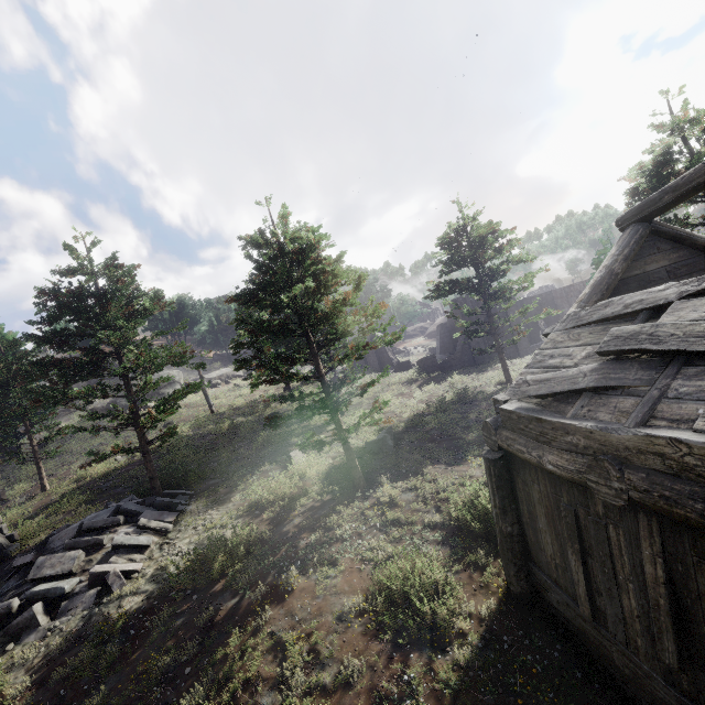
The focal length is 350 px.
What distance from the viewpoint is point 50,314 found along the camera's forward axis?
12.9m

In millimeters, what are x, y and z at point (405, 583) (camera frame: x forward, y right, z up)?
(6660, 1009, -4360)

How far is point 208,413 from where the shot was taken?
104ft

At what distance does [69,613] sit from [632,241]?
16.2 m

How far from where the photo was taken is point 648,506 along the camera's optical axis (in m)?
3.56

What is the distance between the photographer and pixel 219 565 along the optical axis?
9.36m

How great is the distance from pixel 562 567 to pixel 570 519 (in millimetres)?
1141

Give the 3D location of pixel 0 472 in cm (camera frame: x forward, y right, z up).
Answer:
(2762, -2758, -937)

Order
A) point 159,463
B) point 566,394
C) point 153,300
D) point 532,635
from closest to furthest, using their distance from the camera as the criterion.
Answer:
1. point 566,394
2. point 532,635
3. point 153,300
4. point 159,463

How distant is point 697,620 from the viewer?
345 centimetres

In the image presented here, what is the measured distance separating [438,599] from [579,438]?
4582 mm

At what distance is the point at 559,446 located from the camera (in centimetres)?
474

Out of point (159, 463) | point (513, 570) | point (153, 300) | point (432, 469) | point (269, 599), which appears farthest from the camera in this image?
point (159, 463)

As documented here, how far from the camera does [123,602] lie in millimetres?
9078

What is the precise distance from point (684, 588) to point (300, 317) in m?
9.31

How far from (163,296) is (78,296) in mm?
3146

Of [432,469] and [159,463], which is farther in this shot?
[159,463]

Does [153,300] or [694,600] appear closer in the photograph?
[694,600]

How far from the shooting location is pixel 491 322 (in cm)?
2142

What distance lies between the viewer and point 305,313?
1098 cm

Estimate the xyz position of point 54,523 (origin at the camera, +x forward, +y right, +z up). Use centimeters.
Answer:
(1499, -1267, -729)

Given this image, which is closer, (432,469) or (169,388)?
(432,469)

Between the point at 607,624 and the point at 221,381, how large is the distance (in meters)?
54.0
